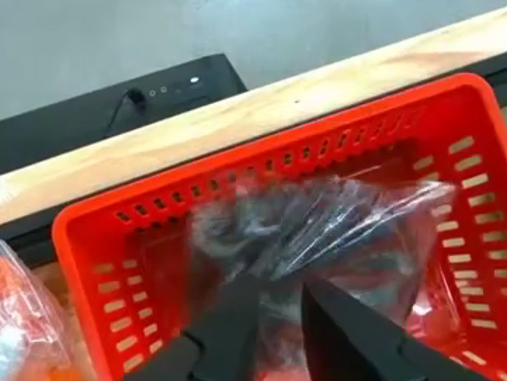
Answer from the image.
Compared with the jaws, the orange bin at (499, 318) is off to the right.
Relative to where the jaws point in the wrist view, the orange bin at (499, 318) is 3.6 cm down.
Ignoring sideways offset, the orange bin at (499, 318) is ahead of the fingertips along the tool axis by 5.1 cm.
